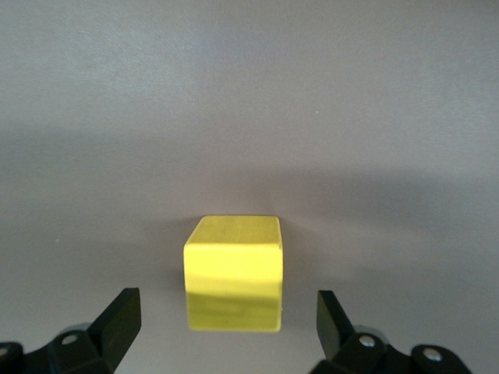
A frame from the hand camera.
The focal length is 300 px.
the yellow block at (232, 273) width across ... 50 millimetres
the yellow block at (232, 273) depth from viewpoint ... 153 millimetres
